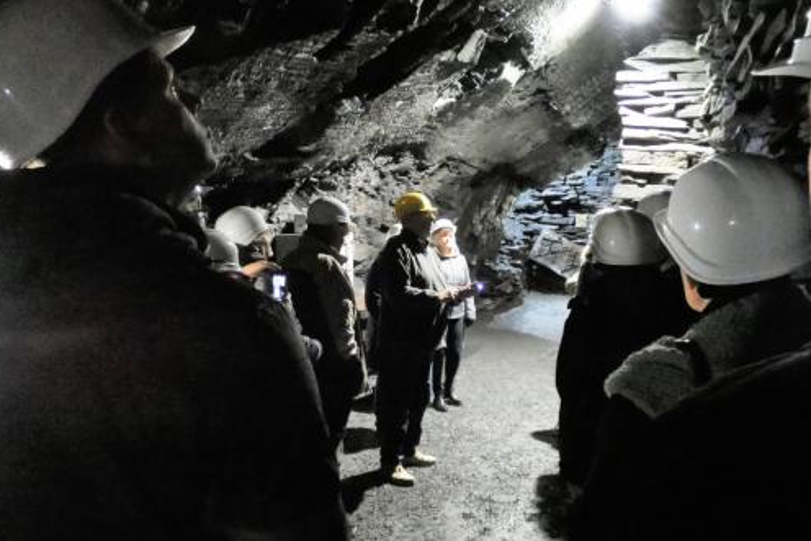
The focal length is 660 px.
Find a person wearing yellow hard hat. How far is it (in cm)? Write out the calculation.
Location: (409, 335)
Edges: (399, 482), (416, 192)
Span in the image = sqrt((416 - 399)^2 + (482 - 192)^2) = 290 px
Real span ≈ 178.6 cm
Distance = focal length * real span / span in the image = 660 * 178.6 / 290 = 406.5 cm
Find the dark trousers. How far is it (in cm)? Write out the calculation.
Location: (401, 399)
Edges: (394, 463), (407, 347)
Span in the image = sqrt((407 - 394)^2 + (463 - 347)^2) = 117 px
Real span ≈ 71.8 cm
Distance = focal length * real span / span in the image = 660 * 71.8 / 117 = 405.0 cm
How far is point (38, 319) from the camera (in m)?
1.15
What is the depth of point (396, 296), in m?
4.00
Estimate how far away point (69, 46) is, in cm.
131.4
